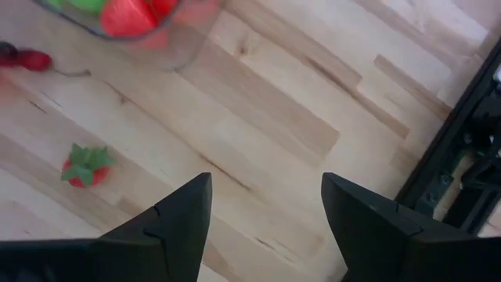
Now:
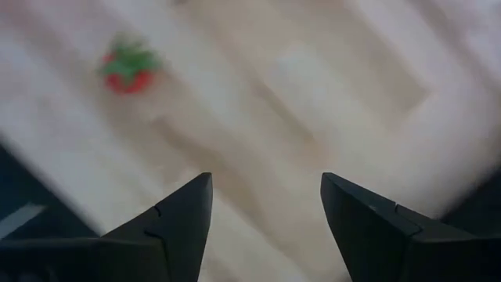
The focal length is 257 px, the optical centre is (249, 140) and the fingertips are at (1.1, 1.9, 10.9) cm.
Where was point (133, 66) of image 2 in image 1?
[91, 167]
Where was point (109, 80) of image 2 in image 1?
[73, 181]
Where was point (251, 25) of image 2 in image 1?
[187, 110]
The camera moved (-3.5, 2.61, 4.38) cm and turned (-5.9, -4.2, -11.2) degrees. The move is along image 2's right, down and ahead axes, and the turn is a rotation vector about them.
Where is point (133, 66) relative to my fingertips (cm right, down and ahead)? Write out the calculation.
In image 1: (91, 167)
Lens distortion: small
Without the rotation = (91, 167) rotated by (5.9, 4.2, 11.2) degrees = (116, 112)
Shift in y = 112 − 66 = 46 px
Pixels from centre = 112 − 140 = -28 px
Depth = (focal length × move down − pixels from centre × move ahead) ÷ shift = (257 × 2.61 − (-28) × 4.38) ÷ 46 = (670.77 − (-122.64)) ÷ 46 = 793.41 ÷ 46 = 17.2 cm
Right of the camera = (x − centre x) × depth ÷ focal length = (133 − 249) × 17.2 ÷ 257 = -7.8 cm
Down from the camera = (y − centre y) × depth ÷ focal length = (66 − 140) × 17.2 ÷ 257 = -5.0 cm
From the fingertips = (right, down, depth) − fingertips = (-7.8, -5.0, 17.2) − (1.1, 1.9, 10.9) = (-8.9, -6.9, 6.3) cm
Between the fingers? no
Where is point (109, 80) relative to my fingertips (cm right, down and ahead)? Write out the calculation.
In image 1: (73, 181)
Lens distortion: small
Without the rotation = (73, 181) rotated by (5.9, 4.2, 11.2) degrees = (98, 122)
Shift in y = 122 − 80 = 42 px
Pixels from centre = 122 − 140 = -18 px
Depth = (focal length × move down − pixels from centre × move ahead) ÷ shift = (257 × 2.61 − (-18) × 4.38) ÷ 42 = (670.77 − (-78.84)) ÷ 42 = 749.61 ÷ 42 = 17.8 cm
Right of the camera = (x − centre x) × depth ÷ focal length = (109 − 249) × 17.8 ÷ 257 = -9.7 cm
Down from the camera = (y − centre y) × depth ÷ focal length = (80 − 140) × 17.8 ÷ 257 = -4.2 cm
From the fingertips = (right, down, depth) − fingertips = (-9.7, -4.2, 17.8) − (1.1, 1.9, 10.9) = (-10.8, -6.1, 6.9) cm
Between the fingers? no
